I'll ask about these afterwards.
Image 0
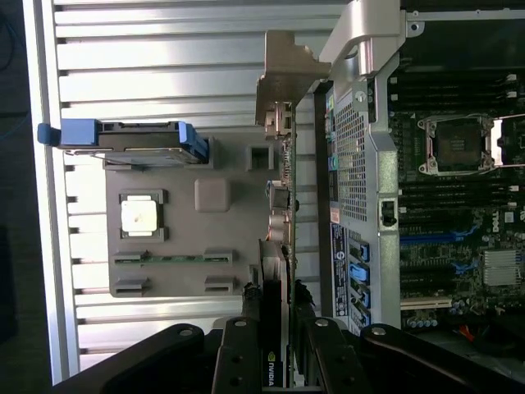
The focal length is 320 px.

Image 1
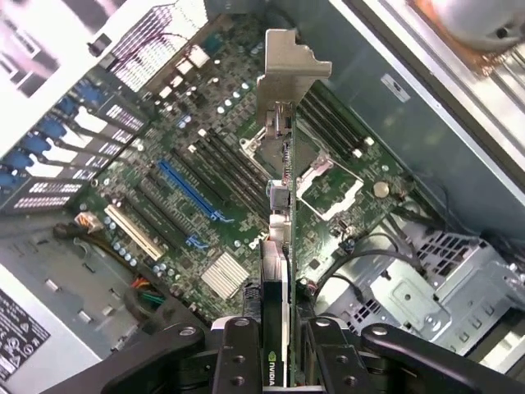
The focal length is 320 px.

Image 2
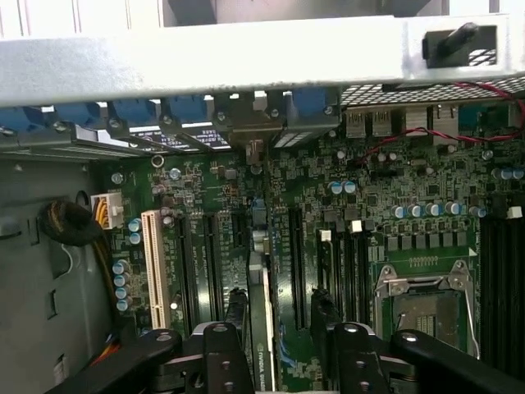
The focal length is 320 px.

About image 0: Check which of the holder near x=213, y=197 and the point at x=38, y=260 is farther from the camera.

The point at x=38, y=260 is further away.

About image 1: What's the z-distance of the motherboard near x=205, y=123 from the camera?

391 millimeters or so.

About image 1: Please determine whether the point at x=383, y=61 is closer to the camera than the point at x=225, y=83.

yes

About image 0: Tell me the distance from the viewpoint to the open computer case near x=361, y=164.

Close to 289 millimeters.

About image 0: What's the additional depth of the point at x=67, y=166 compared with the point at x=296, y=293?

Roughly 272 millimeters farther from the camera.

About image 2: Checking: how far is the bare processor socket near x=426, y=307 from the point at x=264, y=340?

Approximately 143 millimeters.

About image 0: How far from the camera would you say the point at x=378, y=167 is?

Somewhere near 253 millimeters.

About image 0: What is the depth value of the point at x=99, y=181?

It's roughly 415 millimeters from the lens.

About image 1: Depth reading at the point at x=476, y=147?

Roughly 252 millimeters from the viewpoint.

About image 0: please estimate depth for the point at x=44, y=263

I'd estimate 415 millimeters.

